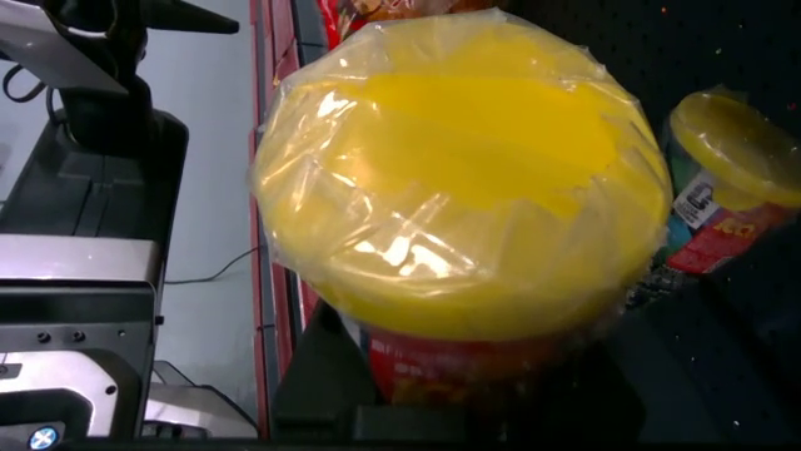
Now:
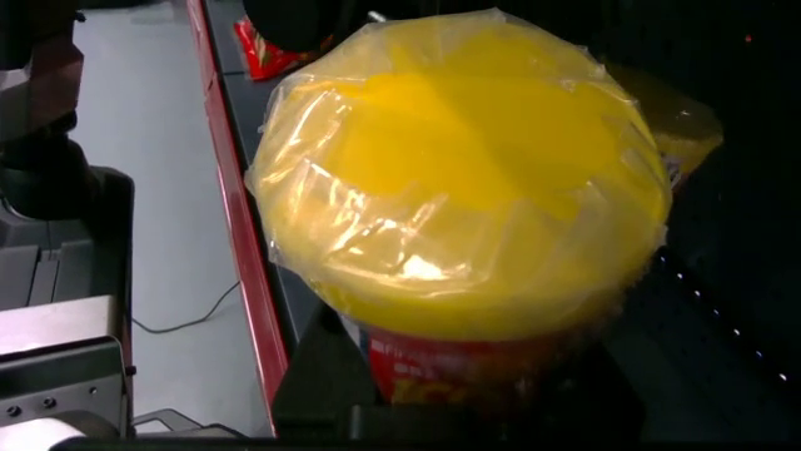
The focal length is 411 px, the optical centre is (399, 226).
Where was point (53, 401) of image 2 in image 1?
[82, 335]
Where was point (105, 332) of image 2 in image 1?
[143, 277]
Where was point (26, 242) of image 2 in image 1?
[81, 171]
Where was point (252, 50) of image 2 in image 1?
[332, 25]
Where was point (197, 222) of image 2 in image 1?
[223, 181]
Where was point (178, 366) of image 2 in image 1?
[179, 319]
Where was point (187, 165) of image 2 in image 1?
[223, 124]
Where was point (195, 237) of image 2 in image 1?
[219, 196]
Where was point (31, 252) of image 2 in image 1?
[84, 182]
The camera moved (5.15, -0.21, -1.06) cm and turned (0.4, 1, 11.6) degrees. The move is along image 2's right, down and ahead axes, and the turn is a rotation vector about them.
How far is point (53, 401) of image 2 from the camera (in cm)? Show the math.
Match in image 1: (82, 335)
Lens distortion: small
Corrected for the turn = (82, 335) rotated by (-0.4, -1, -11.6) degrees = (99, 403)
Disparity in x = 99 − 53 = 46 px
Pixels from centre = 99 − 399 = -300 px
Depth = (focal length × move right − pixels from centre × move ahead) / disparity = (411 × 5.15 − (-300) × (-1.06)) / 46 = (2116.65 − 318) / 46 = 1798.65 / 46 = 39.1 cm
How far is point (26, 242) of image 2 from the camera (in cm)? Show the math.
Match in image 1: (81, 171)
Lens distortion: small
Corrected for the turn = (81, 171) rotated by (-0.4, -1, -11.6) degrees = (65, 240)
Disparity in x = 65 − 26 = 39 px
Pixels from centre = 65 − 399 = -334 px
Depth = (focal length × move right − pixels from centre × move ahead) / disparity = (411 × 5.15 − (-334) × (-1.06)) / 39 = (2116.65 − 354.04) / 39 = 1762.61 / 39 = 45.2 cm
